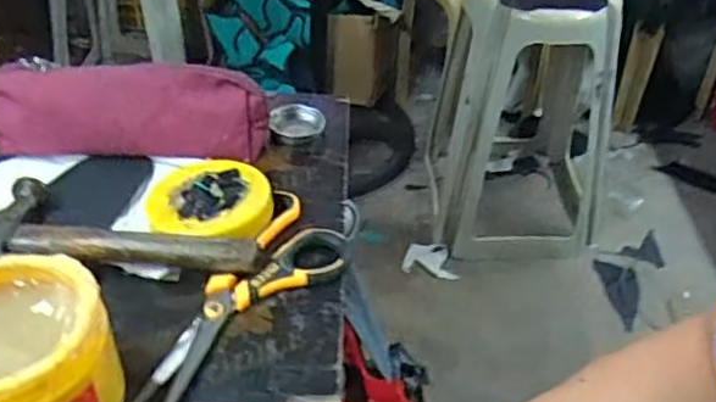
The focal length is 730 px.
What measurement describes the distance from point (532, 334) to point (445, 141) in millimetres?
480

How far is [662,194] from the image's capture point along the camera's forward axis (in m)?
1.64

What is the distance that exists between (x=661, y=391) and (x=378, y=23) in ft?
4.49

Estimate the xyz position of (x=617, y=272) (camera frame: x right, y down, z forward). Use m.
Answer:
(0.522, 0.141, 1.482)

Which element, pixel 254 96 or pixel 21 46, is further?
pixel 21 46

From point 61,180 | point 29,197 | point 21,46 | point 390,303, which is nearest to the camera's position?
point 29,197

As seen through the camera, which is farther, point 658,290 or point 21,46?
point 21,46

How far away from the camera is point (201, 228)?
0.52m

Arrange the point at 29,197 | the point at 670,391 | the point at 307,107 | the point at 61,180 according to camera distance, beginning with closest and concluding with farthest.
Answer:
the point at 670,391 < the point at 29,197 < the point at 61,180 < the point at 307,107

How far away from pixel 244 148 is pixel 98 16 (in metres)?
1.60

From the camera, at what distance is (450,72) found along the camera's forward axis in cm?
148.6

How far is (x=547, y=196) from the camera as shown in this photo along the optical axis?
5.507 feet

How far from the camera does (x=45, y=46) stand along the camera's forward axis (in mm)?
2084

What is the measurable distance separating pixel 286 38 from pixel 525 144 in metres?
0.61

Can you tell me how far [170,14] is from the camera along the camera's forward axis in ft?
6.34

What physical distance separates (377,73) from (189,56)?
69.3 cm

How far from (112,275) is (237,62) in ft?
4.02

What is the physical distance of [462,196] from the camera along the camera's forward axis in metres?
1.44

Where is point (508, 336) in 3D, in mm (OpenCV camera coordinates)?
(289, 259, 1431)

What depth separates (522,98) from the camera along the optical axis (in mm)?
1749

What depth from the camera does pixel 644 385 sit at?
0.38m

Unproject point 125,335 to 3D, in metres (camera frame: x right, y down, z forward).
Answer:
(-0.151, 0.087, 0.483)
